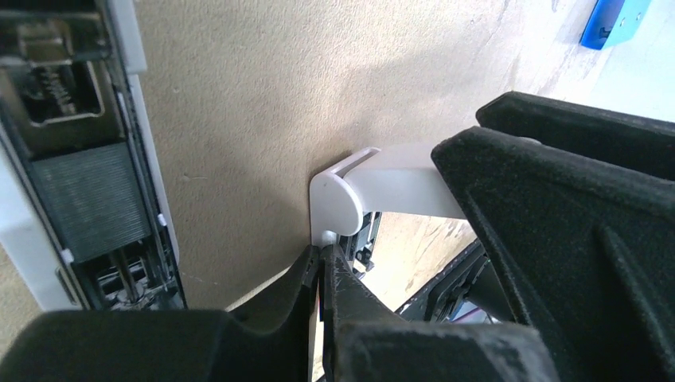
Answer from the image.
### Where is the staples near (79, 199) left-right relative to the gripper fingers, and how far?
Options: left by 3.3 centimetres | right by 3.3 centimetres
left by 3.3 centimetres

